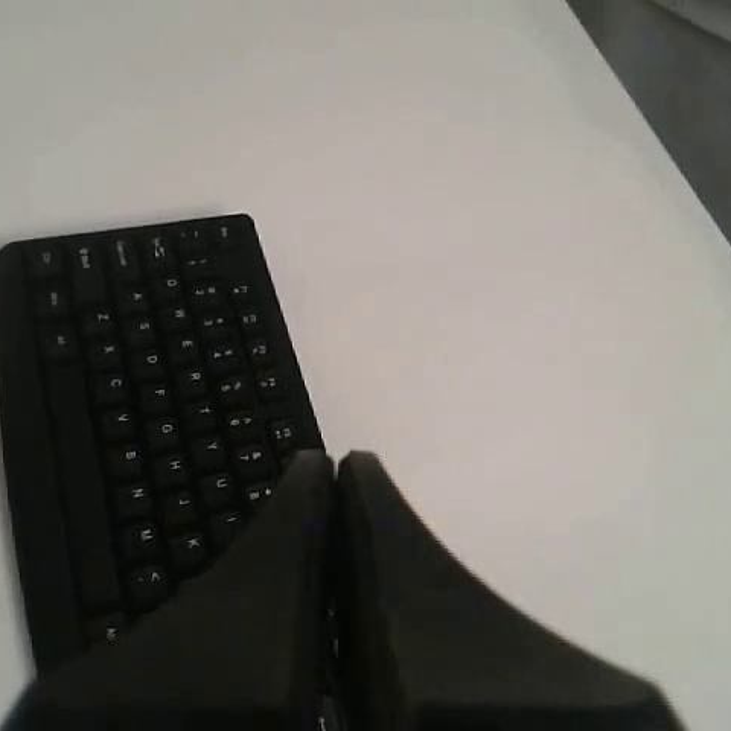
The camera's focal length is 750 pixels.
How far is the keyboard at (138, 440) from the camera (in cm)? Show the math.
Physical size ≈ 14.7 cm
Opposite edges: (4, 461), (313, 413)
Size in the image = √((313 − 4)² + (461 − 413)²) = 313 px
Depth = focal length × physical size / size in the image = 750 × 14.7 / 313 = 35.2 cm
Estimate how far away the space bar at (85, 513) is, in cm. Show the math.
Physical size ≈ 11.4 cm
Opposite edges: (65, 366), (99, 607)
Size in the image = √((99 − 65)² + (607 − 366)²) = 243 px
Depth = focal length × physical size / size in the image = 750 × 11.4 / 243 = 35.2 cm
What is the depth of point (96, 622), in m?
0.319
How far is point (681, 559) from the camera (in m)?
0.417
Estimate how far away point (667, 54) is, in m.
0.993
